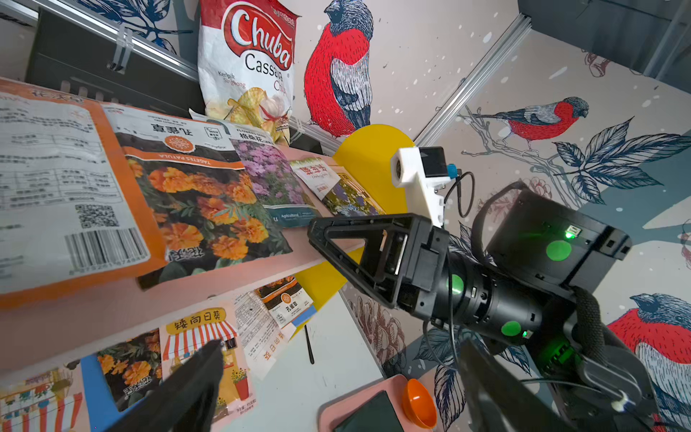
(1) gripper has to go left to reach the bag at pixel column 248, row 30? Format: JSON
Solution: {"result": true}
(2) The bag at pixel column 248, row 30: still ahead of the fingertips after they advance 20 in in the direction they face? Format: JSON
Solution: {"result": false}
